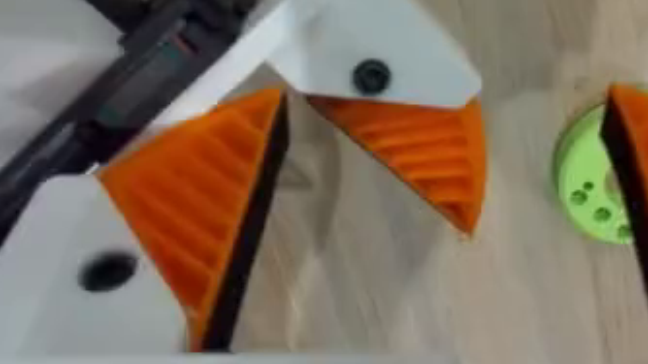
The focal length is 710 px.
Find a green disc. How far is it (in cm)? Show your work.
Position in the image: (588, 194)
Endpoints: (574, 120), (600, 239)
Span in the image = √((600 − 574)² + (239 − 120)²) = 122 px
Actual span ≈ 7.3 cm
Depth = focal length × actual span ÷ span in the image = 710 × 7.3 ÷ 122 = 42.5 cm
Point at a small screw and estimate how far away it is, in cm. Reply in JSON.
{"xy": [369, 76], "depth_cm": 19.9}
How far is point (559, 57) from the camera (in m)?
0.39
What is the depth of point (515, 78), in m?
0.39
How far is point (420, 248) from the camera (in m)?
0.43
